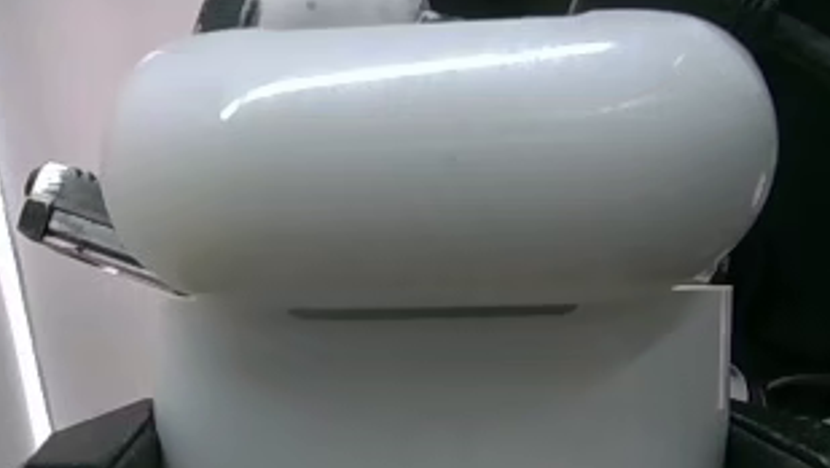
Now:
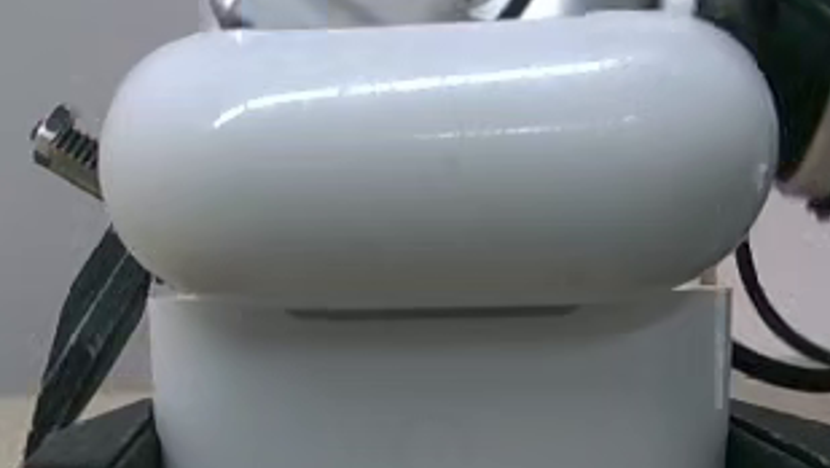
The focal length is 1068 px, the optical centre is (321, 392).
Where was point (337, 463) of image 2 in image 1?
moved
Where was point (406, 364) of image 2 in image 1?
moved
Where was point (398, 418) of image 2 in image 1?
moved
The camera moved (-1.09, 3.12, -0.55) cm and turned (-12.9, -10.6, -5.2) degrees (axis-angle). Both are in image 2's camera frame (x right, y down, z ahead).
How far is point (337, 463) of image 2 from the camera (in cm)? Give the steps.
Same point in image 1: it moved, so can't triangulate
Depth: about 8.9 cm
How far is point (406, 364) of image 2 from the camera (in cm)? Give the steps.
Same point in image 1: it moved, so can't triangulate
Depth: about 8.7 cm
